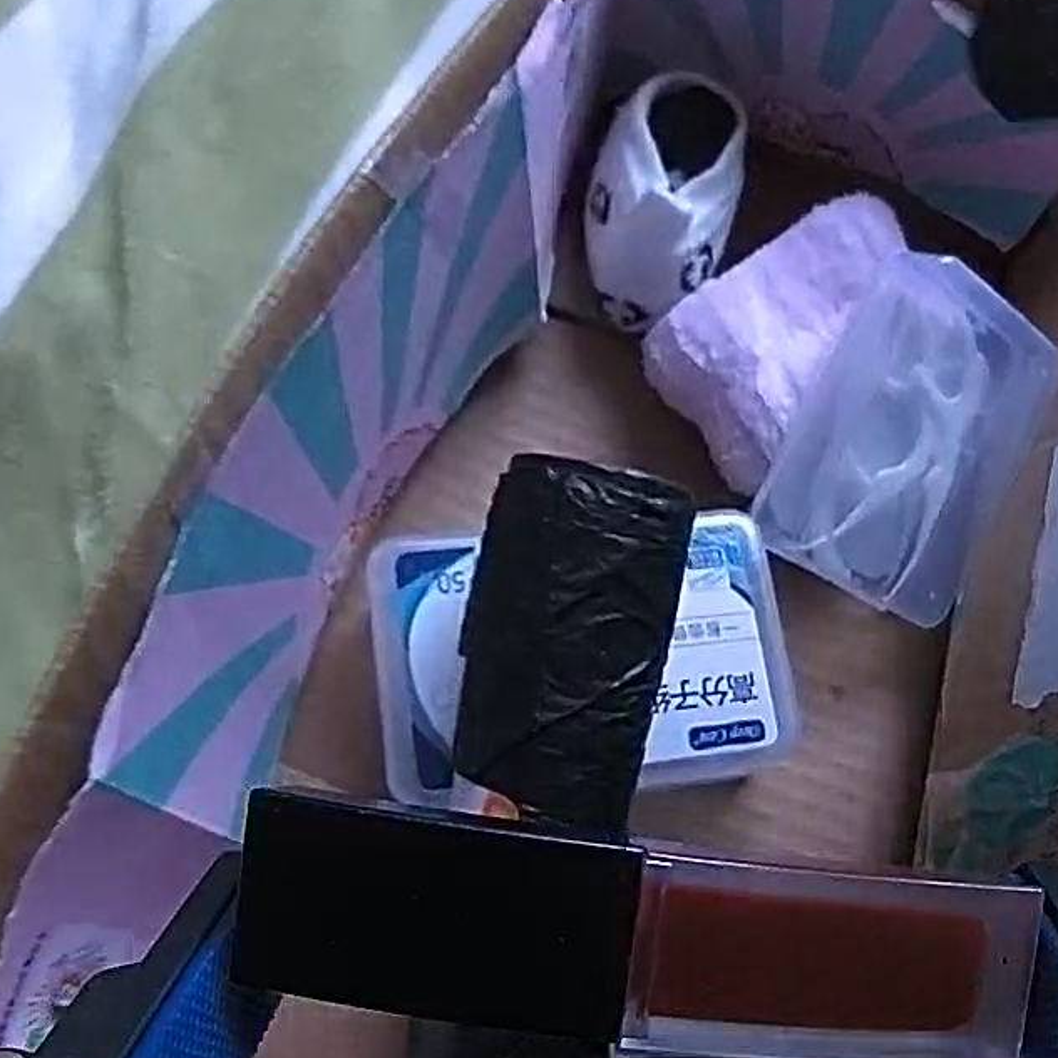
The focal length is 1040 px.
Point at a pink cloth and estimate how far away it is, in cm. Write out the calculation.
Pixel: (779, 328)
Edge pixels: (707, 283), (827, 357)
Apparent size = sqrt((827 - 707)^2 + (357 - 283)^2) = 141 px
Real size: about 3.7 cm
Depth = focal length * real size / apparent size = 1040 * 3.7 / 141 = 27.3 cm
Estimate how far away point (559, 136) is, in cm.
24.2
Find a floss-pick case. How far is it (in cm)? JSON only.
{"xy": [720, 680], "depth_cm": 23.2}
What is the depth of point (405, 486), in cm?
26.3
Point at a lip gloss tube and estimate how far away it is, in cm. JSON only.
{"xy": [645, 956], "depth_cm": 9.3}
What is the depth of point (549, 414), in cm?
27.8
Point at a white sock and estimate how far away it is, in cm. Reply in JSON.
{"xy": [670, 203], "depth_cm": 26.0}
